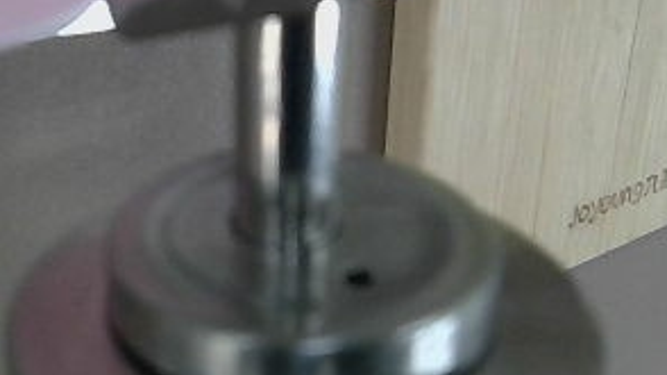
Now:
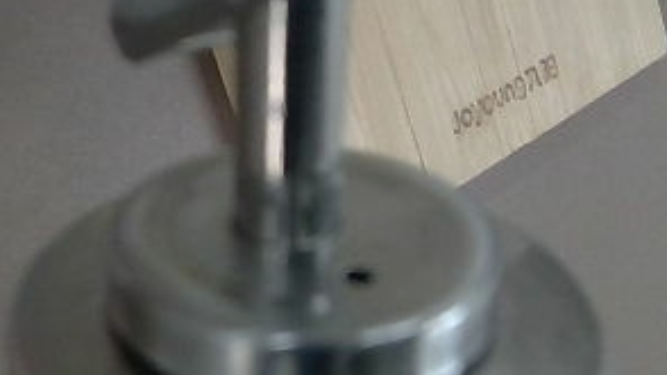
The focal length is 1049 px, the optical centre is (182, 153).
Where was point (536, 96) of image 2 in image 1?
[647, 202]
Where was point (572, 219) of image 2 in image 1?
[620, 310]
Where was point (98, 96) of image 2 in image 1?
hidden
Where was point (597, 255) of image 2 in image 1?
[625, 346]
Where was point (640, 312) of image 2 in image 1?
out of view
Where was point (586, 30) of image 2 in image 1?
out of view
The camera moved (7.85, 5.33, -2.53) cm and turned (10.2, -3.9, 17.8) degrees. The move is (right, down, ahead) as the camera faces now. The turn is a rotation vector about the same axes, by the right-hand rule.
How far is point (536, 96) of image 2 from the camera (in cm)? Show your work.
In image 1: (647, 202)
Lens distortion: small
Corrected for the turn = (647, 202) rotated by (-10.2, 3.9, -17.8) degrees = (762, 230)
Parallax in x = 762 - 536 = 226 px
Pixels from centre = 762 - 182 = 580 px
Depth = (focal length * move right - pixels from centre * move ahead) / parallax = (1049 * 7.85 - 580 * (-2.53)) / 226 = (8234.65 - (-1467.4)) / 226 = 9702.05 / 226 = 42.9 cm
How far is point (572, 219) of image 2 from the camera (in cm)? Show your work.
In image 1: (620, 310)
Lens distortion: small
Corrected for the turn = (620, 310) rotated by (-10.2, 3.9, -17.8) degrees = (780, 348)
Parallax in x = 780 - 572 = 208 px
Pixels from centre = 780 - 182 = 598 px
Depth = (focal length * move right - pixels from centre * move ahead) / parallax = (1049 * 7.85 - 598 * (-2.53)) / 208 = (8234.65 - (-1512.94)) / 208 = 9747.59 / 208 = 46.9 cm
